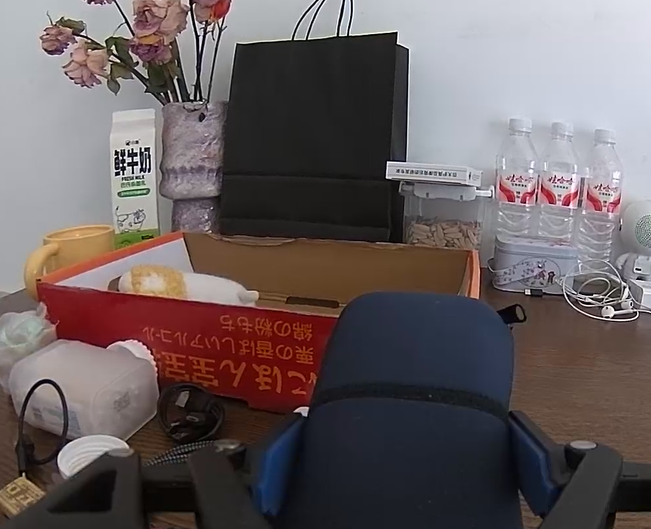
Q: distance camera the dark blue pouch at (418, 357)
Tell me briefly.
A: The camera is 5 inches from the dark blue pouch at (418, 357).
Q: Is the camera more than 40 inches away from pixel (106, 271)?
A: No.
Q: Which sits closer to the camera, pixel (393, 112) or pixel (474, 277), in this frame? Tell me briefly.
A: pixel (474, 277)
